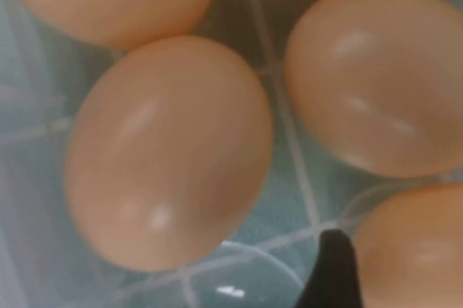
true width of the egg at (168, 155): 4 centimetres
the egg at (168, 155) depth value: 11 centimetres
